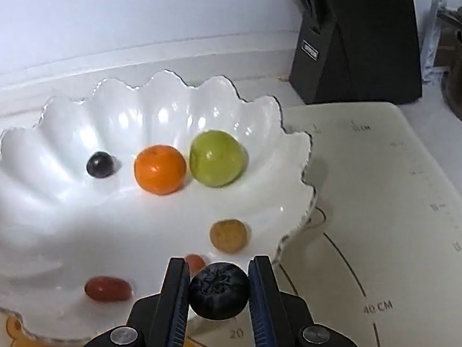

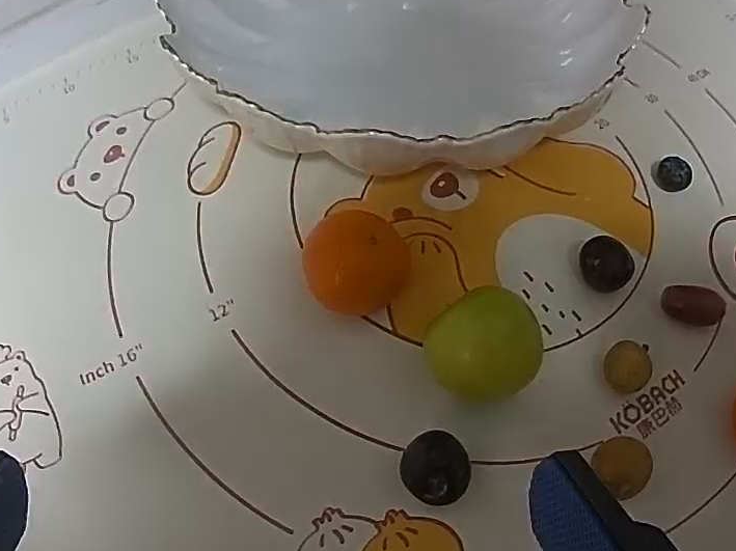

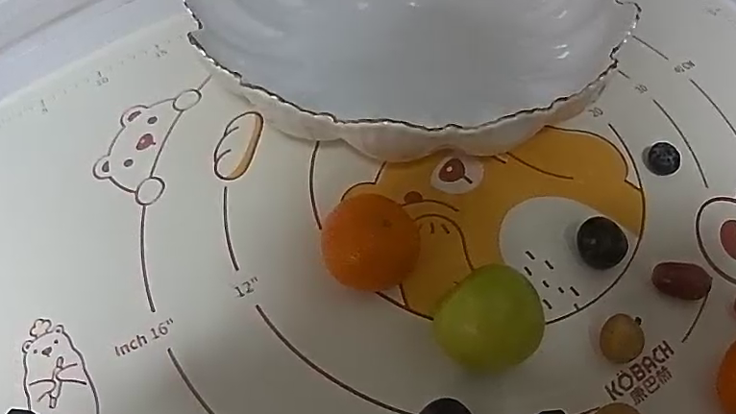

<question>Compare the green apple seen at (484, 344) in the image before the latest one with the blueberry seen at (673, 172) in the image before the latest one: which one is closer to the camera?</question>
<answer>green apple</answer>
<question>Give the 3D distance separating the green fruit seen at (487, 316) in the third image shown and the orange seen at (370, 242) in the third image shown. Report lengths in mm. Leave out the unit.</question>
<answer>63</answer>
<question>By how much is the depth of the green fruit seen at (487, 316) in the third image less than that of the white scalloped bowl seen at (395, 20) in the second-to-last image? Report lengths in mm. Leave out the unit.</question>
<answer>162</answer>
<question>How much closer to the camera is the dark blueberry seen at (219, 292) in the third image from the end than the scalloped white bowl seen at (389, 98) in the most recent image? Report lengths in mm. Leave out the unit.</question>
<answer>238</answer>
